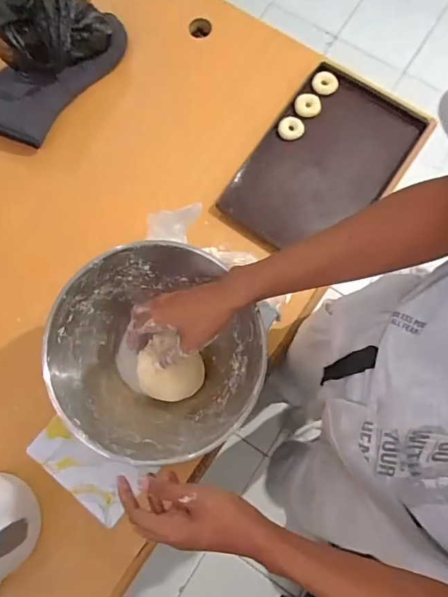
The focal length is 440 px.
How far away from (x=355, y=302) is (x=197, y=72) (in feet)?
2.014

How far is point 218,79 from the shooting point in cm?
91.0

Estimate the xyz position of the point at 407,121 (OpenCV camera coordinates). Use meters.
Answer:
(0.339, -0.331, 0.857)

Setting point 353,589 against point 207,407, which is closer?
point 353,589

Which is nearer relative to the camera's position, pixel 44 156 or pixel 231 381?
pixel 231 381

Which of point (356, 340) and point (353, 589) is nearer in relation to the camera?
point (353, 589)

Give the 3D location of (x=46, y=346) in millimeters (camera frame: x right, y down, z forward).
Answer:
(-216, 58, 510)

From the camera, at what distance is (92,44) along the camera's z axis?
2.553 ft

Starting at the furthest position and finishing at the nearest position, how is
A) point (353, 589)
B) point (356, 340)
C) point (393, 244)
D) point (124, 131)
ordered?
point (124, 131) → point (356, 340) → point (393, 244) → point (353, 589)

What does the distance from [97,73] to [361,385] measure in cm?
73.0

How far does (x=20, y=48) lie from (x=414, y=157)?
71.8 cm

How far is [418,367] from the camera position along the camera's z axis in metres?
0.418

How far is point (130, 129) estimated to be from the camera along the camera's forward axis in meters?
0.877

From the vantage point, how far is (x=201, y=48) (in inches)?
34.50

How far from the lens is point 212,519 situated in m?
0.418

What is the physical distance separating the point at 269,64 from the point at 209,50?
4.99 inches

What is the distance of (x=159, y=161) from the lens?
90.6 cm

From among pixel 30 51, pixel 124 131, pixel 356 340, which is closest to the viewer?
pixel 356 340

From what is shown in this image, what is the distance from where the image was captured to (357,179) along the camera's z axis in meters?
0.854

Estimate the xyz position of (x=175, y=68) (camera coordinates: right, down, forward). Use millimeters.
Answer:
(-100, -466, 883)

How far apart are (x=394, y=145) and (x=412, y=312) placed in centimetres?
51.9

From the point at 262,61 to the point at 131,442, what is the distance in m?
0.789

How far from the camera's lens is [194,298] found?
47.4 cm
